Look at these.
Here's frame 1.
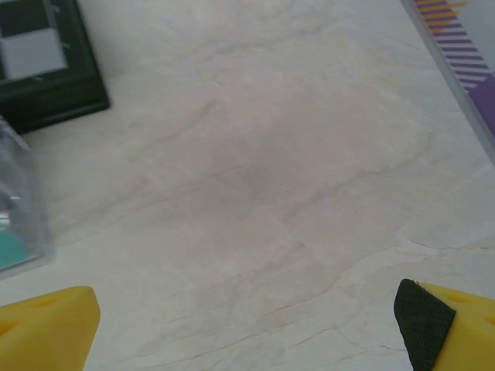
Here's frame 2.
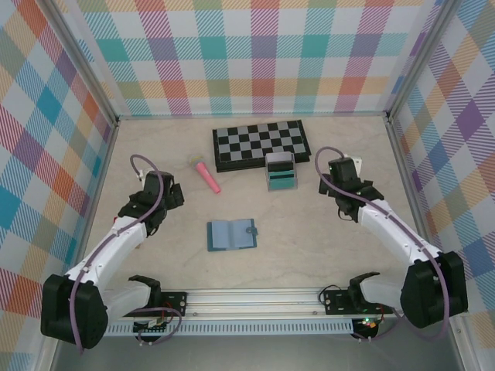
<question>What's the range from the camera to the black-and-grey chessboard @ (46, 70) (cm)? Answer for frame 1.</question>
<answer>Around 23 cm.</answer>
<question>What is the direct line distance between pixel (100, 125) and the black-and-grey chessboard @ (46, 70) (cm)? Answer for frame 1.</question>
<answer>The distance is about 5 cm.</answer>
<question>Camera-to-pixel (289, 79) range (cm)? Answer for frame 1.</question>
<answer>It's roughly 29 cm from the lens.</answer>
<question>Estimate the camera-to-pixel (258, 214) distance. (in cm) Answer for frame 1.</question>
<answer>The depth is 25 cm.</answer>
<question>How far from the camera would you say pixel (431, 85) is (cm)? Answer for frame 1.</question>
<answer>Somewhere near 31 cm.</answer>
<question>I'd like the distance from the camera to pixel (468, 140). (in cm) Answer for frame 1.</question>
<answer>Estimated at 29 cm.</answer>
